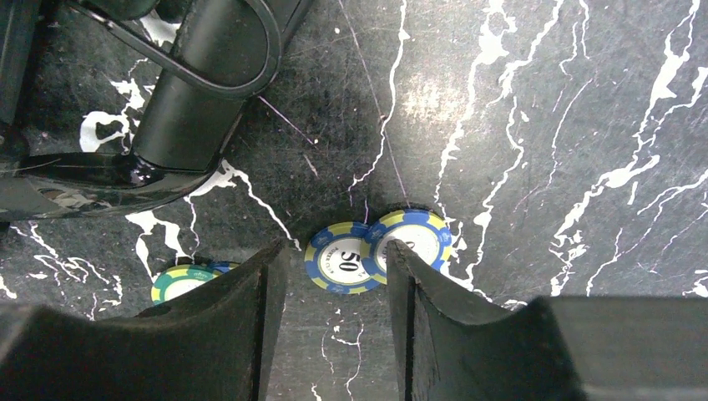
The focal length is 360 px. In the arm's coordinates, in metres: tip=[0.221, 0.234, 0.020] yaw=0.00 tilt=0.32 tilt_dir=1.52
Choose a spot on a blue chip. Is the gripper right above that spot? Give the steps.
Blue chip: at (335, 271)
Going straight down, the gripper lands at: (335, 240)
Gap right in the picture ≈ -0.001 m
Gap up in the picture ≈ -0.017 m
Picture right, in the arm's axes = (cos(yaw), sin(yaw)) = (cos(0.00), sin(0.00)) = (1.000, 0.000)
Picture up, in the arm's axes = (-sin(yaw), cos(yaw)) = (0.000, 1.000)
Move = gap right × picture right + gap up × picture up = -0.001 × (1.000, 0.000) + (-0.017) × (0.000, 1.000) = (-0.001, -0.017) m
Goal = tip + move = (0.221, 0.234) + (-0.001, -0.017) = (0.220, 0.217) m
Distance to move = √((-0.001)² + (-0.017)²) = 0.017 m
Lined up (within 0.02 m)? 0.017 < 0.02, so yes
